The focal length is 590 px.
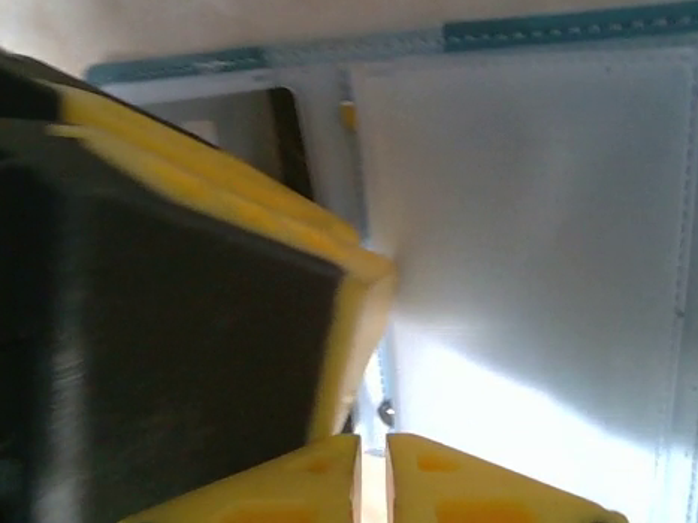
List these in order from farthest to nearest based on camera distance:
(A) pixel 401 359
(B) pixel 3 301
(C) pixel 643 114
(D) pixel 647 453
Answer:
(A) pixel 401 359
(D) pixel 647 453
(C) pixel 643 114
(B) pixel 3 301

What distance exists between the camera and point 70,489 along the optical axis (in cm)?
6.9

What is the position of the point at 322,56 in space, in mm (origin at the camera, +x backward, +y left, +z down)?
(-120, 6, -43)

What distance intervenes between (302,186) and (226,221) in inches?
2.55

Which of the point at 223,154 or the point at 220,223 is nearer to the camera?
the point at 220,223

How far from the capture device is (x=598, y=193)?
0.10m

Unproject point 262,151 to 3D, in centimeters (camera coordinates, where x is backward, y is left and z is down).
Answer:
(-13.8, 2.0, -2.6)

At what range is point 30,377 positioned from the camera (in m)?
0.07

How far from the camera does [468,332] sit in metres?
0.13

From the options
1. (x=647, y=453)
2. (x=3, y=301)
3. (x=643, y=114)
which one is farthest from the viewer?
(x=647, y=453)

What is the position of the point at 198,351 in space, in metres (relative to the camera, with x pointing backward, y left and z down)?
(-0.071, 0.018, 0.011)

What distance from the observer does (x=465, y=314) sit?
12.7cm

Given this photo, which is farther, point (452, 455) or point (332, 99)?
point (332, 99)

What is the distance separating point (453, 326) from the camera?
0.13 m

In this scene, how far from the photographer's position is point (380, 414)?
0.15 meters

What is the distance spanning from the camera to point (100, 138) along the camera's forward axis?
7.7 centimetres

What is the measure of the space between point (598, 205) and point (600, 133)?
0.01 metres

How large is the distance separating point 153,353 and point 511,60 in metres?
0.08

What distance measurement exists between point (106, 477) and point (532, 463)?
97 mm

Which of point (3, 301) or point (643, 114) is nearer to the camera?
point (3, 301)

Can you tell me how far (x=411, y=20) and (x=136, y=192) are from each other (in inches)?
2.69

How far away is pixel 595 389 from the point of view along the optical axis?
11.9cm

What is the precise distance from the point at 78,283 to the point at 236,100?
8.6 cm
